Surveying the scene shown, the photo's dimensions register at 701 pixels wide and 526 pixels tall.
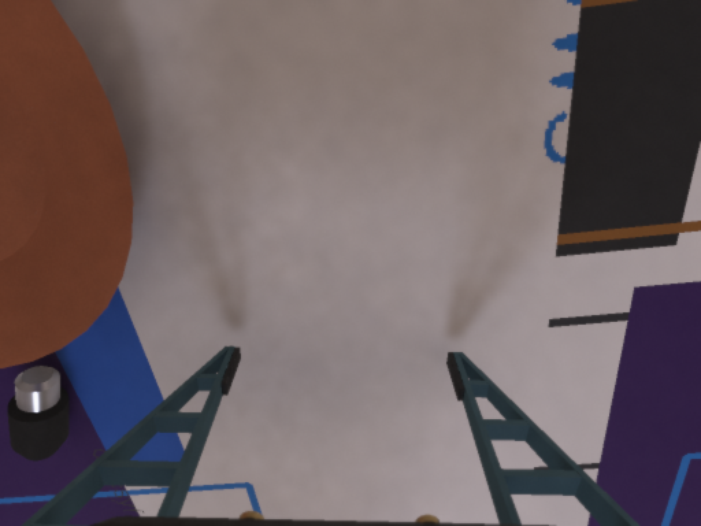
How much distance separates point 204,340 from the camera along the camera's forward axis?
0.541ft

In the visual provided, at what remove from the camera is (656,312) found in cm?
15.6

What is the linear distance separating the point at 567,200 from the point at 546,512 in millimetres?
156

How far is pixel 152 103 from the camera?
12.7 centimetres

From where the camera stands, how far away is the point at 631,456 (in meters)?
0.19

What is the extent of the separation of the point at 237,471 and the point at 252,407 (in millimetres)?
41

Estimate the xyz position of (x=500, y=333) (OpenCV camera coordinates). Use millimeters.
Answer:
(56, 26, 161)

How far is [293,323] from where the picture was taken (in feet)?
0.53

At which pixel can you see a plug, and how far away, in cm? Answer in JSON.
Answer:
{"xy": [39, 414], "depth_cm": 16.3}

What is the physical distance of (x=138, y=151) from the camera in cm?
13.4

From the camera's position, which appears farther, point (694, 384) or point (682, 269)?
point (694, 384)

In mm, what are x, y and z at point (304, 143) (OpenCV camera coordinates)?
(-14, -36, 132)

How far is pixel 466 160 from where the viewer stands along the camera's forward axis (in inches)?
5.25

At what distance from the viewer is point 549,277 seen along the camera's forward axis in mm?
151

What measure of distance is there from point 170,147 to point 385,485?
0.17 m

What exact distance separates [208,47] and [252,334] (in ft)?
0.32

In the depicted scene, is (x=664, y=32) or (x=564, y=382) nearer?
(x=664, y=32)

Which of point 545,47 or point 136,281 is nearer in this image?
point 545,47
